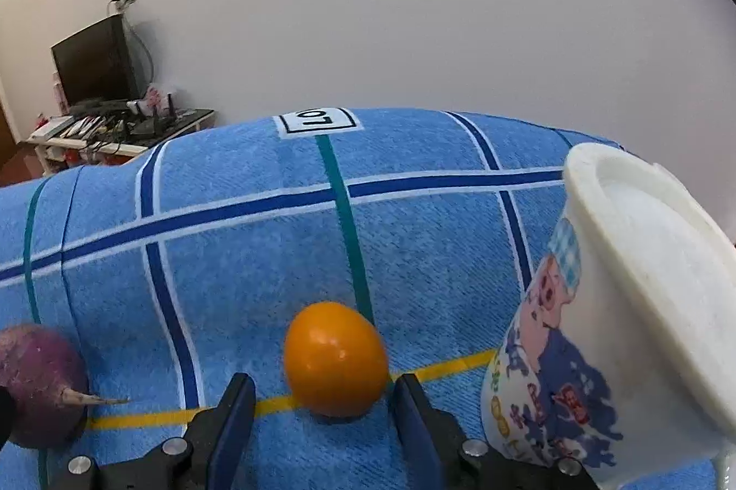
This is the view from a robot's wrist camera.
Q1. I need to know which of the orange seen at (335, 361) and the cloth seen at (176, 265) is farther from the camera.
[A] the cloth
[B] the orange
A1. [A]

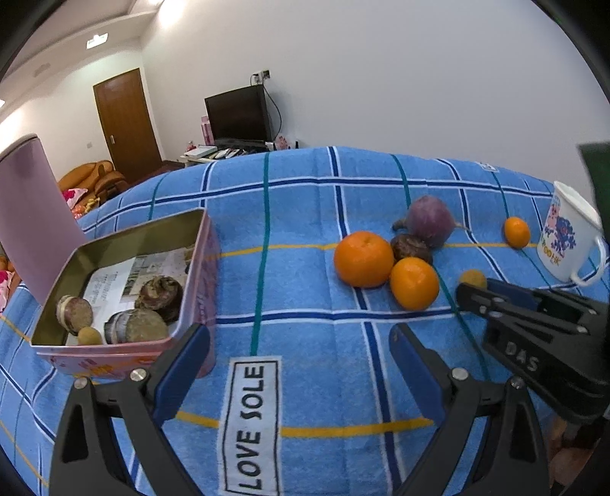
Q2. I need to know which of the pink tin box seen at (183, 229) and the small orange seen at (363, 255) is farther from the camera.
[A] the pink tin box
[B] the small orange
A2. [A]

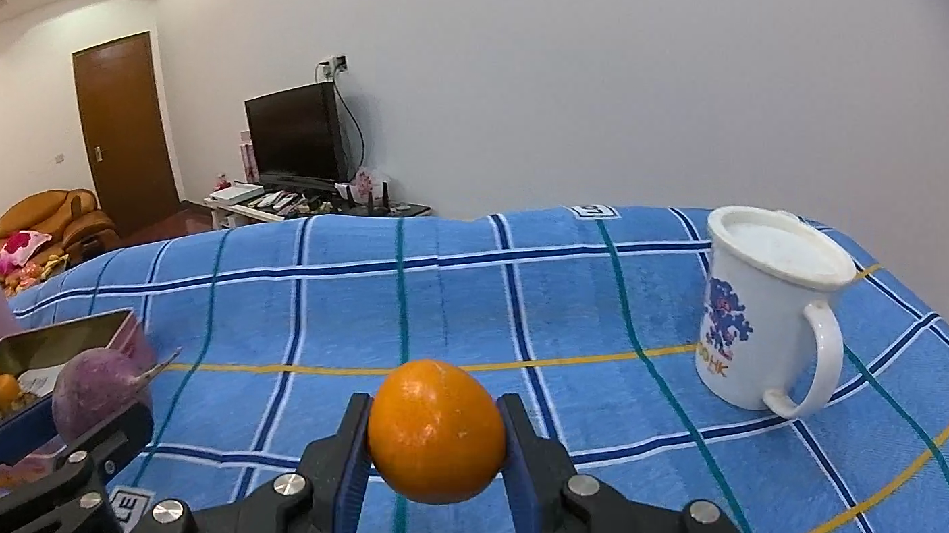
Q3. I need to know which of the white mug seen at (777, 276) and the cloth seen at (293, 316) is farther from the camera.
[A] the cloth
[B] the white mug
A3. [A]

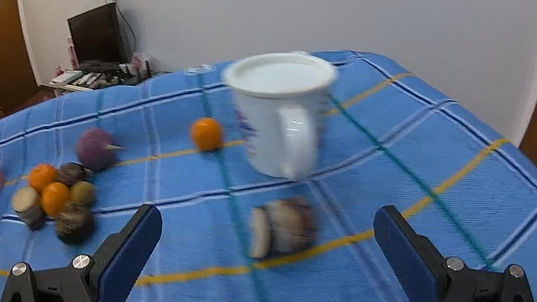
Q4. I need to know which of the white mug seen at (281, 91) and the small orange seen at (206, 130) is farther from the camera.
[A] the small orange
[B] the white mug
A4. [A]

